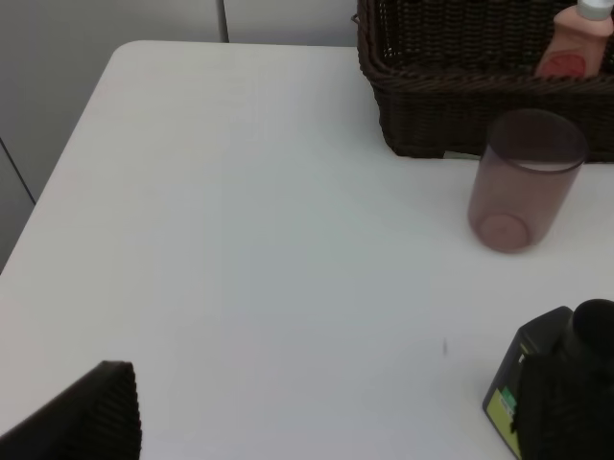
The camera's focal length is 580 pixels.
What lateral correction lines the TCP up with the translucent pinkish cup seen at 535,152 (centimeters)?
15.5 right
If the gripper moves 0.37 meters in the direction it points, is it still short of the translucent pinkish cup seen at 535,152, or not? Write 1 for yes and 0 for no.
0
